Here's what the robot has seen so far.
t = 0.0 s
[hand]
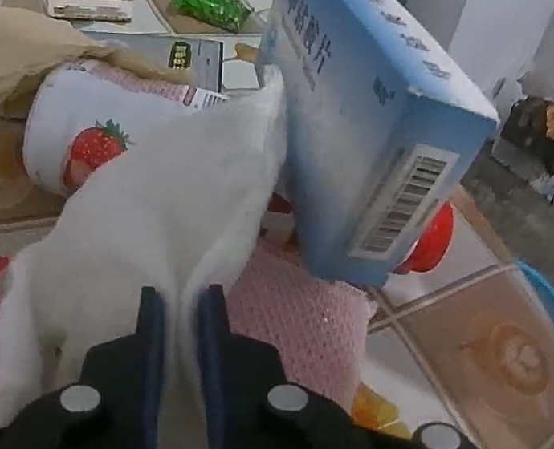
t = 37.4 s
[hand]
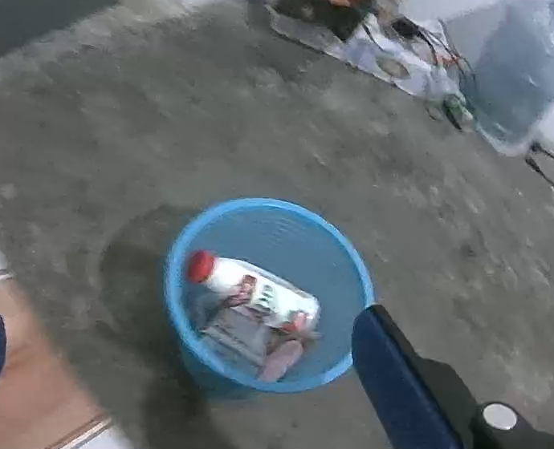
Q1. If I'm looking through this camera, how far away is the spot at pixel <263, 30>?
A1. 49.0 inches

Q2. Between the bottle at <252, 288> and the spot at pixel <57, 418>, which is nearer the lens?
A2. The spot at pixel <57, 418>

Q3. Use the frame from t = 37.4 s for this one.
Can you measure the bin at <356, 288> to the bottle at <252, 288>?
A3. 5.2 inches

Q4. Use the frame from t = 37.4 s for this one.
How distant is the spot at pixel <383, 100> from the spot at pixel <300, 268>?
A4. 26.9 inches

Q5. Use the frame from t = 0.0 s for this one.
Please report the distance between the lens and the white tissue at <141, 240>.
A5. 5.0 inches

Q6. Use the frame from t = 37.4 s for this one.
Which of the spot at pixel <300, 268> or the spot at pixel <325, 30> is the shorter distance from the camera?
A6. The spot at pixel <300, 268>

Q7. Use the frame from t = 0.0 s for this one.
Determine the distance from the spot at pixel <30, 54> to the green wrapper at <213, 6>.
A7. 10.2 inches

